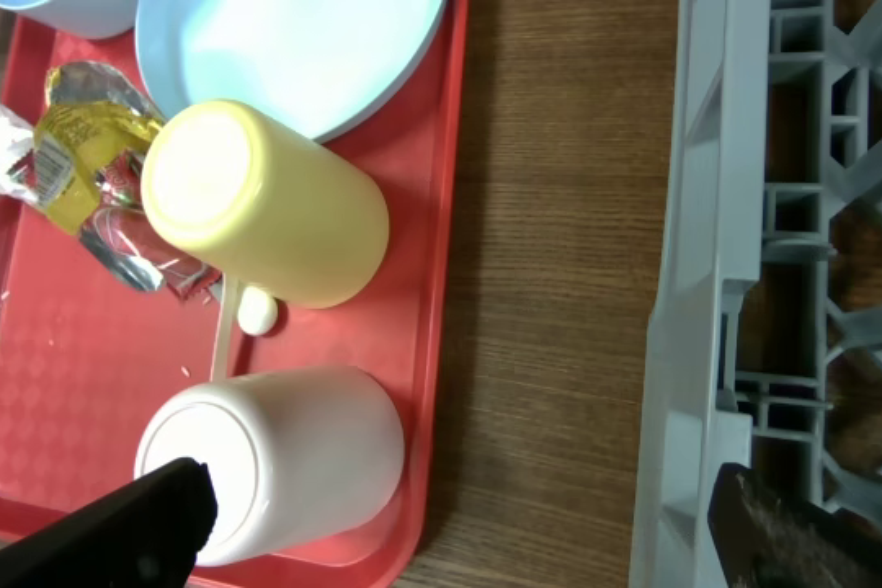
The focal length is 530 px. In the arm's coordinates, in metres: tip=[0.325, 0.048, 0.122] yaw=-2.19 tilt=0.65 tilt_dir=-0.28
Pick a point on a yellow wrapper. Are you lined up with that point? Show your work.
Yellow wrapper: at (87, 133)
Where the gripper would land if lowered straight down: (536, 431)
Gap right in the picture: about -0.203 m
Gap up in the picture: about 0.134 m
Picture right, in the arm's axes = (cos(yaw), sin(yaw)) = (cos(-2.19), sin(-2.19)) = (-0.580, -0.814)
Picture up, in the arm's axes = (-sin(yaw), cos(yaw)) = (0.814, -0.580)
Move = gap right * picture right + gap up * picture up = -0.203 * (-0.580, -0.814) + 0.134 * (0.814, -0.580) = (0.227, 0.088) m
Goal = tip + move = (0.325, 0.048) + (0.227, 0.088) = (0.552, 0.136) m
Distance to move = sqrt(0.227^2 + 0.088^2) = 0.243 m
Lined up (within 0.02 m)? 0.243 >= 0.02, so no
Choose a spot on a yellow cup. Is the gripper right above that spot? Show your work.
Yellow cup: at (260, 203)
Where the gripper would land if lowered straight down: (536, 431)
Gap right in the picture: about -0.082 m
Gap up in the picture: about 0.078 m
Picture right, in the arm's axes = (cos(yaw), sin(yaw)) = (cos(-2.19), sin(-2.19)) = (-0.580, -0.814)
Picture up, in the arm's axes = (-sin(yaw), cos(yaw)) = (0.814, -0.580)
Move = gap right * picture right + gap up * picture up = -0.082 * (-0.580, -0.814) + 0.078 * (0.814, -0.580) = (0.111, 0.022) m
Goal = tip + move = (0.325, 0.048) + (0.111, 0.022) = (0.436, 0.070) m
Distance to move = sqrt(0.111^2 + 0.022^2) = 0.113 m
Lined up (within 0.02 m)? 0.113 >= 0.02, so no
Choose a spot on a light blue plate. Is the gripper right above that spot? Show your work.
Light blue plate: at (307, 57)
Where the gripper would land if lowered straight down: (536, 431)
Gap right in the picture: about -0.116 m
Gap up in the picture: about 0.189 m
Picture right, in the arm's axes = (cos(yaw), sin(yaw)) = (cos(-2.19), sin(-2.19)) = (-0.580, -0.814)
Picture up, in the arm's axes = (-sin(yaw), cos(yaw)) = (0.814, -0.580)
Move = gap right * picture right + gap up * picture up = -0.116 * (-0.580, -0.814) + 0.189 * (0.814, -0.580) = (0.221, -0.015) m
Goal = tip + move = (0.325, 0.048) + (0.221, -0.015) = (0.546, 0.033) m
Distance to move = sqrt(0.221^2 + (-0.015)^2) = 0.222 m
Lined up (within 0.02 m)? 0.222 >= 0.02, so no
